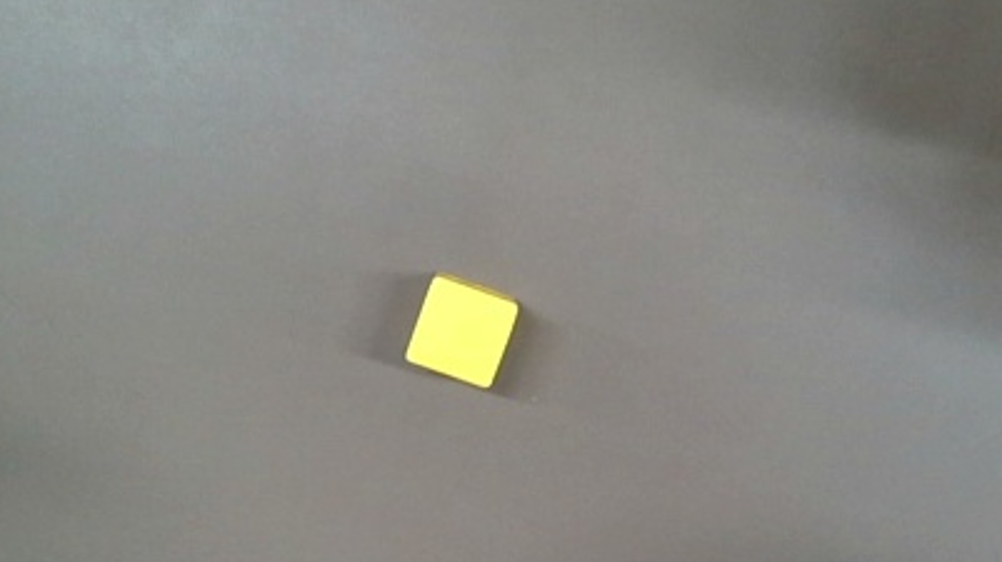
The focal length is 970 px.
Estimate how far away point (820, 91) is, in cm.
54.7
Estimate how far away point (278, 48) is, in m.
0.548
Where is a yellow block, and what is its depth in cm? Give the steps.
Position in the image: (463, 325)
Edge pixels: (421, 316), (506, 346)
Span in pixels = √((506 - 421)² + (346 - 316)²) = 90 px
True span ≈ 4.9 cm
Distance from the camera = focal length × true span / span in pixels = 970 × 4.9 / 90 = 52.8 cm
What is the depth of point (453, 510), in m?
0.587
